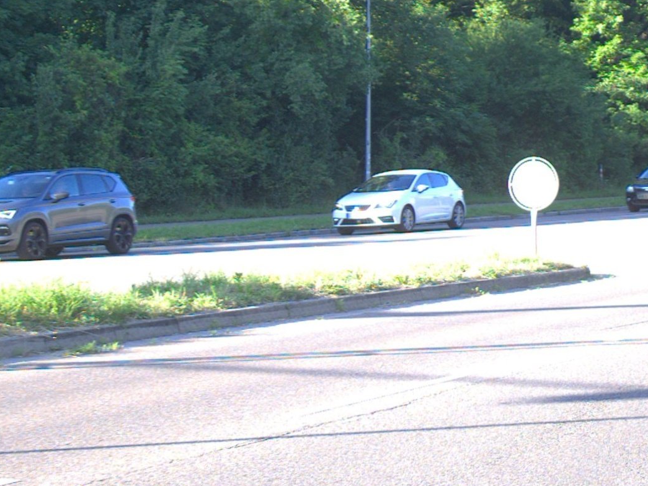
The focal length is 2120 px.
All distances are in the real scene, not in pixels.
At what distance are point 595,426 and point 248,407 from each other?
214 cm

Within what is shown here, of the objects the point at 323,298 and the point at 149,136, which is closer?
the point at 323,298

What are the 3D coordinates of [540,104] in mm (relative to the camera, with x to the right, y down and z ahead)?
(7441, -4727, 72726)

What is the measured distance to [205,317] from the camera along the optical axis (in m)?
18.6

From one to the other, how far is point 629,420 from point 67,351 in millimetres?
5525

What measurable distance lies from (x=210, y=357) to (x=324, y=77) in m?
42.1

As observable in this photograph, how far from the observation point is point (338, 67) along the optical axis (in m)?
58.8

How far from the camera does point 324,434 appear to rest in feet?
38.7

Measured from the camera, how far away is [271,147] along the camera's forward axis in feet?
192

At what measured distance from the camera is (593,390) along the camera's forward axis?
1404cm

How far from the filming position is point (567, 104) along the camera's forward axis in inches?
2856

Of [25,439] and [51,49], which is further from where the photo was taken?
[51,49]

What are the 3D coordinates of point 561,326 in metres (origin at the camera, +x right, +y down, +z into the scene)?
(2.11, 0.74, 18.89)

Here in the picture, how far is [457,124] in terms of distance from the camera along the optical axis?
6717 centimetres

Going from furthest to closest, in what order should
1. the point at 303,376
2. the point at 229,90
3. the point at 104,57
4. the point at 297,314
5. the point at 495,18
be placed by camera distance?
the point at 495,18 → the point at 229,90 → the point at 104,57 → the point at 297,314 → the point at 303,376

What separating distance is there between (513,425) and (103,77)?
40.1 metres

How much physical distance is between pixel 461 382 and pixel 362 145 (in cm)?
5491

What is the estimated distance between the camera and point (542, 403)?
1338 centimetres

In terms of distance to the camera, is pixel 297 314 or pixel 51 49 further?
pixel 51 49

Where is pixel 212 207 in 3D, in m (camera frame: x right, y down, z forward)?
(-2.92, -0.93, 55.83)

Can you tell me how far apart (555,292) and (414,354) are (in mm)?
7494

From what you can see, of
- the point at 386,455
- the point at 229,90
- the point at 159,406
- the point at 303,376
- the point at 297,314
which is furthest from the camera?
the point at 229,90

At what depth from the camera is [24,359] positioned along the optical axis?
15951mm
